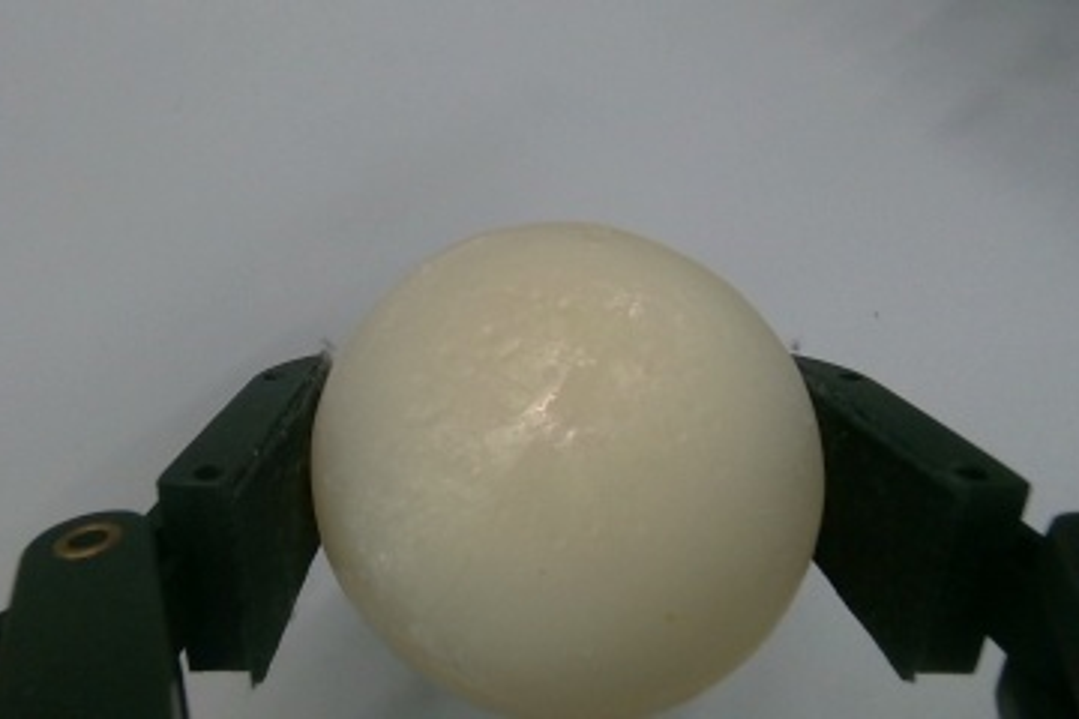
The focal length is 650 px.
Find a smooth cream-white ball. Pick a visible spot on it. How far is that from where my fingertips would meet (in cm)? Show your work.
Where the fingertips would meet: pixel (538, 403), depth ≈ 11.4 cm
Smooth cream-white ball: pixel (567, 459), depth ≈ 7.1 cm
Ahead = object depth - fingertip depth = 7.1 - 11.4 = -4.3 cm
Right of the fingertips ≈ 0.0 cm
Down from the fingertips ≈ 0.3 cm
Straight-line distance = sqrt(ahead^2 + right^2 + down^2) = sqrt((-4.3)^2 + 0.0^2 + 0.3^2) = 4.3 cm
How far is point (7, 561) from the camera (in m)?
0.147
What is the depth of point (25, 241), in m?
0.188
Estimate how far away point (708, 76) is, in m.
0.217
